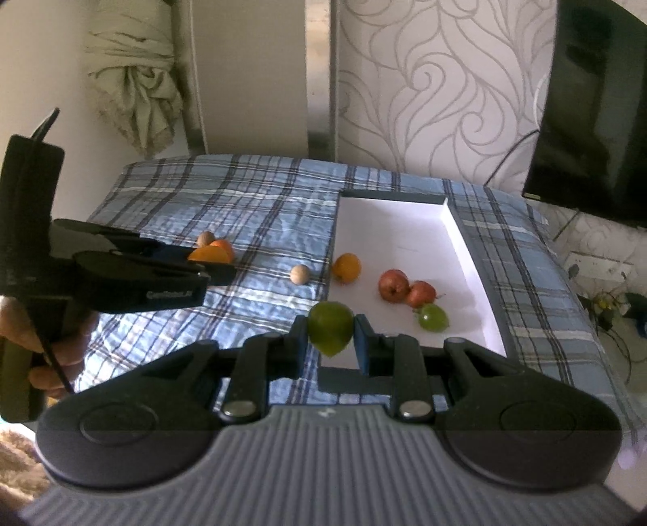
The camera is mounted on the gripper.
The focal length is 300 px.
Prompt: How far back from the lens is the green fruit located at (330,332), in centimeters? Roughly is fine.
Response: 14 centimeters or so.

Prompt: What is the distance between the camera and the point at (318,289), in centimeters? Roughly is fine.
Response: Somewhere near 34 centimeters.

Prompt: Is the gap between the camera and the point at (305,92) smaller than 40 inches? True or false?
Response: True.

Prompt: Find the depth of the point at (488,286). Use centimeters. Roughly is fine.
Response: Estimated at 29 centimeters.

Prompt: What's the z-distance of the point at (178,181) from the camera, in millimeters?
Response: It's roughly 567 millimeters from the lens.

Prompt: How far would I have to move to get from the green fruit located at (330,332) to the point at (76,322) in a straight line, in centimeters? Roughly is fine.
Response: 15 centimeters

